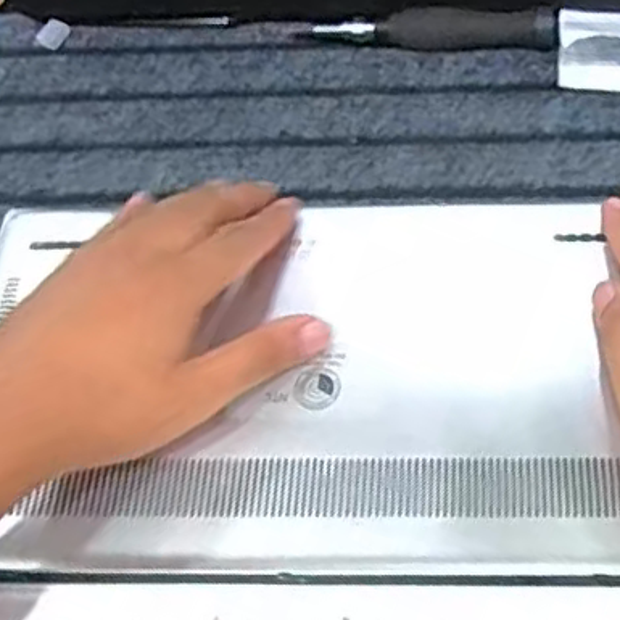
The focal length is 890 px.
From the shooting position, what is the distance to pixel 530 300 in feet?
1.283

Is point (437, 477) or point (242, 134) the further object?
point (242, 134)

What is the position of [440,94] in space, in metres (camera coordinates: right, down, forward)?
(0.071, -0.117, 0.483)

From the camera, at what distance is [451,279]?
0.405m

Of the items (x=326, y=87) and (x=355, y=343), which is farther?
(x=326, y=87)

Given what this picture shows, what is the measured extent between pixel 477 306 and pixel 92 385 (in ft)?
0.546

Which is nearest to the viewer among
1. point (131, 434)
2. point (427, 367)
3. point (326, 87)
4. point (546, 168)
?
point (131, 434)

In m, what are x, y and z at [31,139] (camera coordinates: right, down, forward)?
(-0.148, -0.092, 0.513)

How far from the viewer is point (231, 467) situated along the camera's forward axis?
14.60 inches

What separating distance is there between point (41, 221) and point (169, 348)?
153 millimetres

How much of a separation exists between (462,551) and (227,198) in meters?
0.184

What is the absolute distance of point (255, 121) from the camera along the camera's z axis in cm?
49.3

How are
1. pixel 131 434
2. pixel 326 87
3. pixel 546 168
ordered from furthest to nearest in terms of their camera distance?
pixel 326 87
pixel 546 168
pixel 131 434

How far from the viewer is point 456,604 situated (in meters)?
0.330

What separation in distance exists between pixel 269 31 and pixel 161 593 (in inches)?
12.55

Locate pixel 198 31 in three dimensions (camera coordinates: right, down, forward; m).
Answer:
(-0.062, -0.160, 0.536)

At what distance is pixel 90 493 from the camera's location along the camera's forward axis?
377 mm

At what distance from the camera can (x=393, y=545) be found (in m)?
0.347

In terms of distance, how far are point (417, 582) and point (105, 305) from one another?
157mm

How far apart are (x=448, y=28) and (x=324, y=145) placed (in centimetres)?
9.7

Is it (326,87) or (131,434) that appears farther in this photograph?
(326,87)

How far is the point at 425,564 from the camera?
13.40 inches

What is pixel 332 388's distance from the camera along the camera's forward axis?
0.382 m
